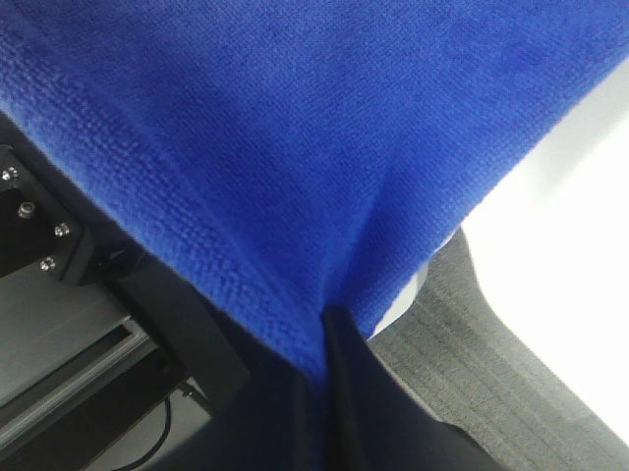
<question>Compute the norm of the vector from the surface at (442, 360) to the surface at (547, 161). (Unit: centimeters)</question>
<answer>around 123.6 centimetres</answer>
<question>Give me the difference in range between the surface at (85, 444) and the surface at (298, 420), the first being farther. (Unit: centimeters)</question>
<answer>around 26.5 centimetres</answer>
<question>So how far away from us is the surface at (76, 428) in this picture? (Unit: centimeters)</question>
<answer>around 34.1 centimetres</answer>
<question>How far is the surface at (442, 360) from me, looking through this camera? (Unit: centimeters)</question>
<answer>around 133.5 centimetres</answer>
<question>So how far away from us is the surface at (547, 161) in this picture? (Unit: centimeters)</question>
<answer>around 19.6 centimetres</answer>
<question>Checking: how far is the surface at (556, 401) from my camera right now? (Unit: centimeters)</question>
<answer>around 122.2 centimetres</answer>
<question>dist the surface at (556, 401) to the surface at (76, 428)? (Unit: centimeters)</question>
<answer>around 120.3 centimetres</answer>
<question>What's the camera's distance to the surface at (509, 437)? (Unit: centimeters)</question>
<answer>around 132.3 centimetres</answer>
